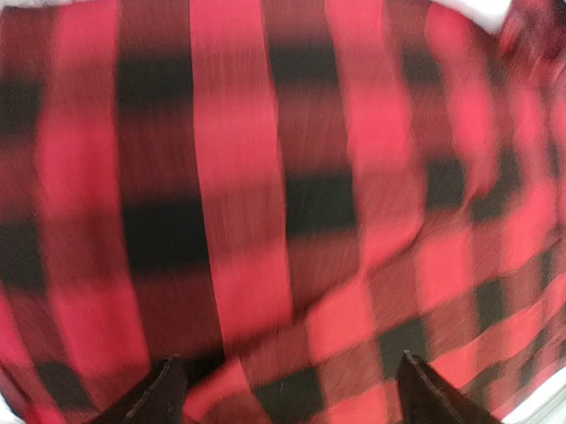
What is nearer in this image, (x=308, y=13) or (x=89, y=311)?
(x=89, y=311)

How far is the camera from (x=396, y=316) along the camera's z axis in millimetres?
163

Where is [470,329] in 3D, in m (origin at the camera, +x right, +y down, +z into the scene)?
(0.129, 0.081, 0.178)

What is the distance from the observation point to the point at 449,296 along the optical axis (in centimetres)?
17.2

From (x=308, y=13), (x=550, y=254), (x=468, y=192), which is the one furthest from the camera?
(x=550, y=254)

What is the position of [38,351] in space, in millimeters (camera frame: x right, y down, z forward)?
(-123, 69, 113)

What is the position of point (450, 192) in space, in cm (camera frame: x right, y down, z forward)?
(10.1, -1.2, 17.1)

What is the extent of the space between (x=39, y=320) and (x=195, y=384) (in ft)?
0.281

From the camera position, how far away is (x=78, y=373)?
11.8cm

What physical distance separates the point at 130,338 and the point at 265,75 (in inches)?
5.67

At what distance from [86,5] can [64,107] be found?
63mm

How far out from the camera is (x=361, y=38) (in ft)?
0.519

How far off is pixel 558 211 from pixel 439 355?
179 mm

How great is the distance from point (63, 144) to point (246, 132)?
0.090 metres

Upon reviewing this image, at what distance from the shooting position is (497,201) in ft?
0.594

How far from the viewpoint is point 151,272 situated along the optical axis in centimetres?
13.4

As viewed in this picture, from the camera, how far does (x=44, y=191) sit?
0.387ft

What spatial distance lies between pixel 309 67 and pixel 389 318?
14.3cm

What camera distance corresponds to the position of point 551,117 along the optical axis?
208 millimetres

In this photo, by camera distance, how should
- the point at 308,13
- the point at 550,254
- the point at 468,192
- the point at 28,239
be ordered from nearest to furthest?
the point at 28,239, the point at 308,13, the point at 468,192, the point at 550,254

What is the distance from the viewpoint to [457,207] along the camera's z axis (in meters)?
0.171

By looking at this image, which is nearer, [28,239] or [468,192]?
[28,239]

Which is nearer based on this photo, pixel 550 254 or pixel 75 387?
pixel 75 387
